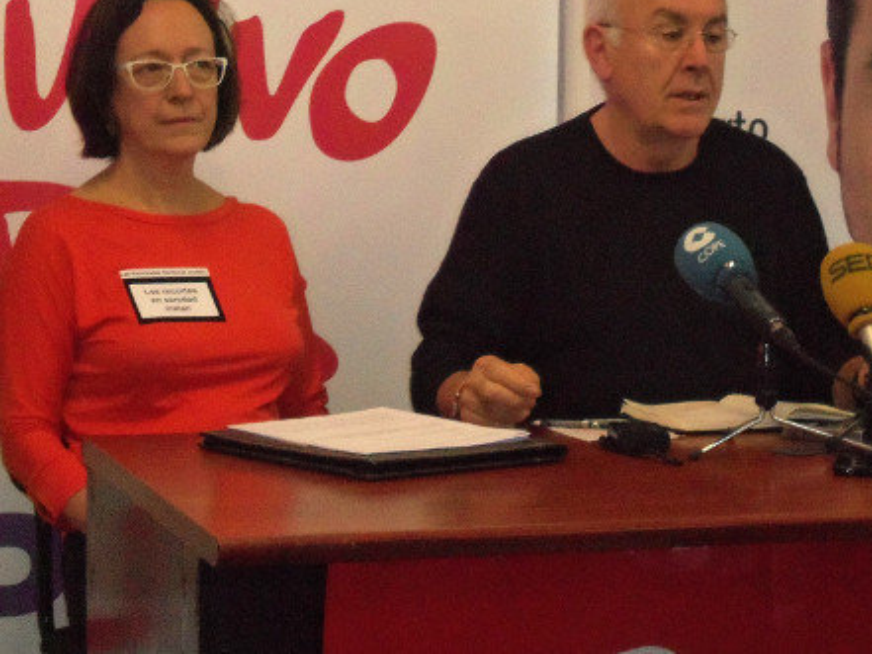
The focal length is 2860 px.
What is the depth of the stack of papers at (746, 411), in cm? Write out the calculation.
Edges: (630, 418), (833, 407)
Physical span across the line of sight ≈ 21.7 cm
Span in the image = √((833 − 630)² + (418 − 407)²) = 203 px
Depth = focal length × physical span / span in the image = 2860 × 21.7 / 203 = 305.7 cm
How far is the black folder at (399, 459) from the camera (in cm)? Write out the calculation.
Edges: (201, 447), (567, 452)
Physical span across the line of sight ≈ 35.3 cm
Span in the image = √((567 − 201)² + (452 − 447)²) = 366 px
Depth = focal length × physical span / span in the image = 2860 × 35.3 / 366 = 275.8 cm
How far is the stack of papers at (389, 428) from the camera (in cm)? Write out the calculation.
Edges: (215, 431), (527, 431)
Physical span across the line of sight ≈ 31.0 cm
Span in the image = 527 − 215 = 312 px
Depth = focal length × physical span / span in the image = 2860 × 31.0 / 312 = 284.2 cm
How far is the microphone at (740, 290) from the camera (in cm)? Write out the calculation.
Edges: (714, 222), (794, 355)
Physical span across the line of sight ≈ 15.7 cm
Span in the image = √((794 − 714)² + (355 − 222)²) = 155 px
Depth = focal length × physical span / span in the image = 2860 × 15.7 / 155 = 289.7 cm
